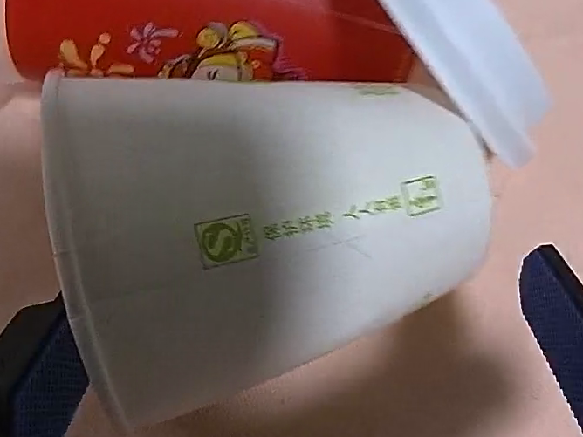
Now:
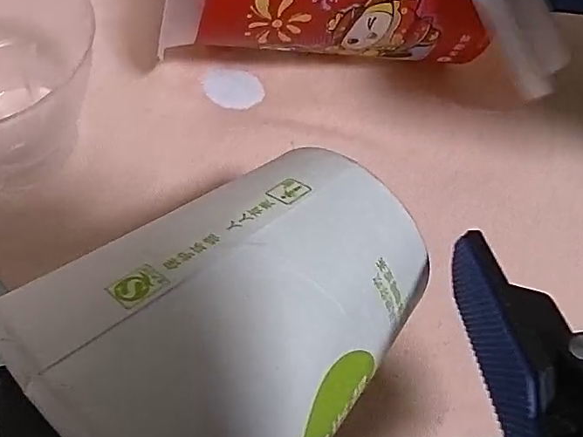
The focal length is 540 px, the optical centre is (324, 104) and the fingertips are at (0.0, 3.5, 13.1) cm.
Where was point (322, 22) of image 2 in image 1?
[149, 73]
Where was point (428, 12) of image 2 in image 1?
[291, 67]
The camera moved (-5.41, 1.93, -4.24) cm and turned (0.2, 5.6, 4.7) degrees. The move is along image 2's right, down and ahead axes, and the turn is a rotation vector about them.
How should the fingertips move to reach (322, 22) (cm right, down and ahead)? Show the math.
Match in image 1: (149, 73)
Lens distortion: small
Without the rotation = (149, 73) rotated by (-0.2, -5.6, -4.7) degrees = (87, 91)
Disparity in x = 87 - 322 = -235 px
Pixels from centre = 87 - 324 = -237 px
Depth = (focal length · move right - pixels from centre · move ahead) / disparity = (540 · (-5.41) - (-237) · (-4.24)) / (-235) = (-2921.4 - 1004.88) / (-235) = -3926.28 / (-235) = 16.7 cm
Right of the camera = (x - centre x) · depth / focal length = (322 - 324) · 16.7 / 540 = -0.1 cm
Down from the camera = (y - centre y) · depth / focal length = (22 - 104) · 16.7 / 540 = -2.5 cm
From the fingertips = (right, down, depth) - fingertips = (-0.1, -2.5, 16.7) - (0.0, 3.5, 13.1) = (-0.1, -6.0, 3.6) cm
Between the fingers? no
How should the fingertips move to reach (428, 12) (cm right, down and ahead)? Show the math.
Match in image 1: (291, 67)
Lens distortion: small
Without the rotation = (291, 67) rotated by (-0.2, -5.6, -4.7) degrees = (235, 74)
Disparity in x = 235 - 428 = -193 px
Pixels from centre = 235 - 324 = -89 px
Depth = (focal length · move right - pixels from centre · move ahead) / disparity = (540 · (-5.41) - (-89) · (-4.24)) / (-193) = (-2921.4 - 377.36) / (-193) = -3298.76 / (-193) = 17.1 cm
Right of the camera = (x - centre x) · depth / focal length = (428 - 324) · 17.1 / 540 = 3.3 cm
Down from the camera = (y - centre y) · depth / focal length = (12 - 104) · 17.1 / 540 = -2.9 cm
From the fingertips = (right, down, depth) - fingertips = (3.3, -2.9, 17.1) - (0.0, 3.5, 13.1) = (3.3, -6.4, 4.0) cm
Between the fingers? no
